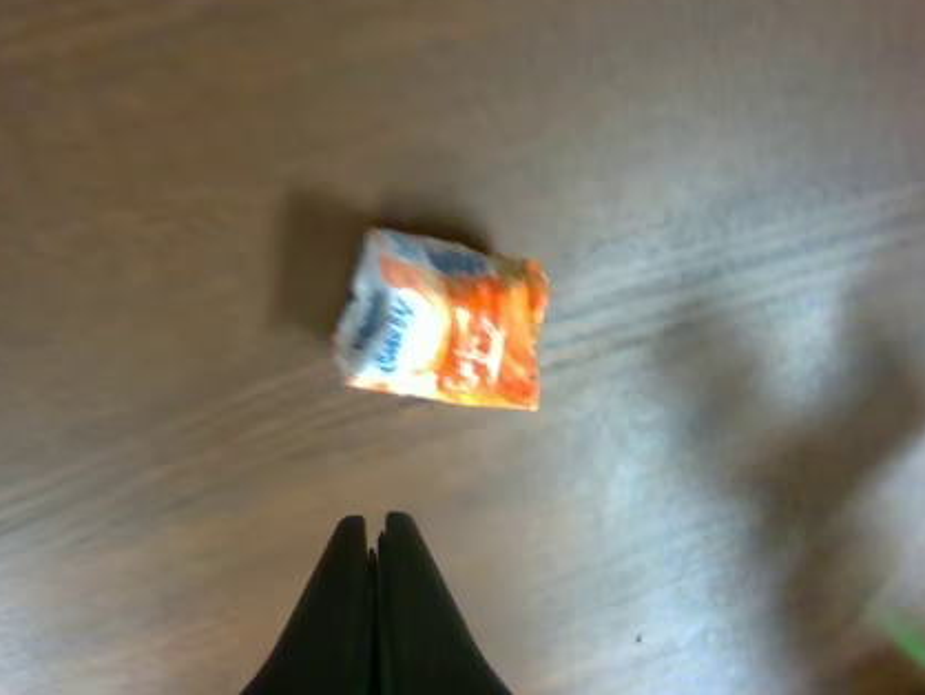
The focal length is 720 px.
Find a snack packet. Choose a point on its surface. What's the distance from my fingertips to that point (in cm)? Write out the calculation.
Where the fingertips would meet: pixel (375, 552), depth ~ 9.5 cm
Snack packet: pixel (441, 319), depth ~ 24.3 cm
Forward = object depth - fingertip depth = 24.3 - 9.5 = 14.8 cm
Right of the fingertips ~ 2.1 cm
Down from the fingertips ~ -2.6 cm
Straight-line distance = sqrt(forward**2 + right**2 + down**2) = sqrt(14.8**2 + 2.1**2 + (-2.6)**2) = 15.2 cm
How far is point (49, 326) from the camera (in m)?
0.25
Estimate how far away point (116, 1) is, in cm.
22.0
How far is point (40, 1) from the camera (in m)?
0.22
